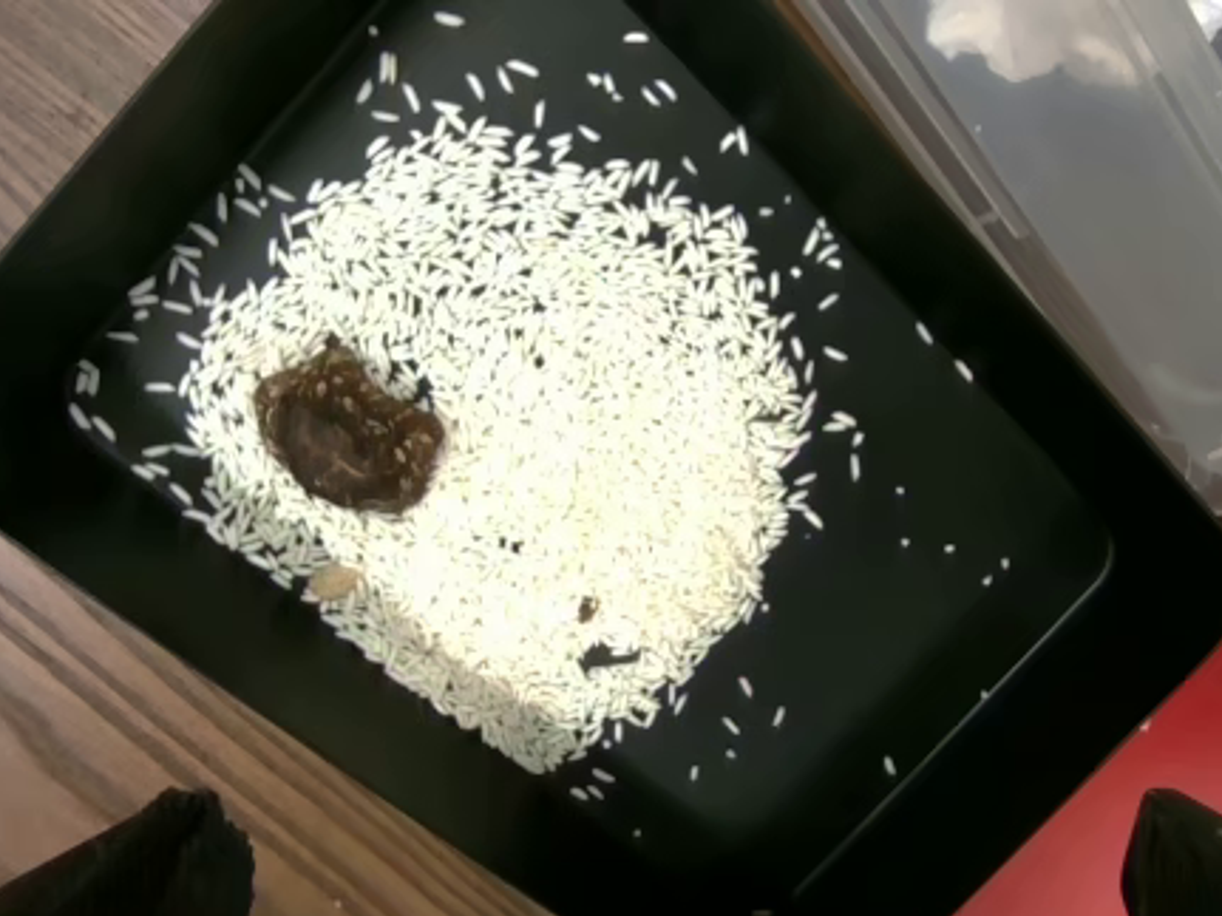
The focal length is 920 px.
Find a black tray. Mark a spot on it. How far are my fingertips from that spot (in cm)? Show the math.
Where the fingertips would meet: at (680, 840), depth ≈ 9.5 cm
Black tray: at (803, 863), depth ≈ 28.5 cm
Forward = object depth - fingertip depth = 28.5 - 9.5 = 19.0 cm
Right of the fingertips ≈ 3.6 cm
Down from the fingertips ≈ 7.5 cm
Distance = √(forward² + right² + down²) = √(19.0² + 3.6² + 7.5²) = 20.7 cm
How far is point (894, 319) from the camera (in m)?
0.247
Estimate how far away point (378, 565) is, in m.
0.238
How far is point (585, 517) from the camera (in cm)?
24.4
